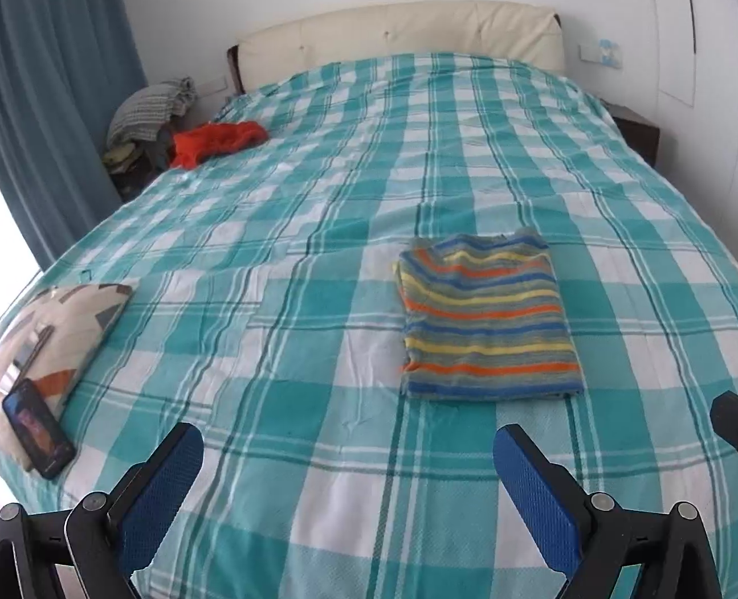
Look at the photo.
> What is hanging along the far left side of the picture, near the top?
It is a blue-grey curtain.
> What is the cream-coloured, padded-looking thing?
It is the headboard of the bed.
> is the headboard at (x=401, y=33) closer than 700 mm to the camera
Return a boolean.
false
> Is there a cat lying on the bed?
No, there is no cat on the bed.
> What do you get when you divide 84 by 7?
Twelve
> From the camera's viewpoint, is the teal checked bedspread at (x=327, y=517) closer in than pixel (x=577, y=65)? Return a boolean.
true
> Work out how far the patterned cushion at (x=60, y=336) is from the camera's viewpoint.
408 mm
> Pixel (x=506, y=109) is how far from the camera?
1019 mm
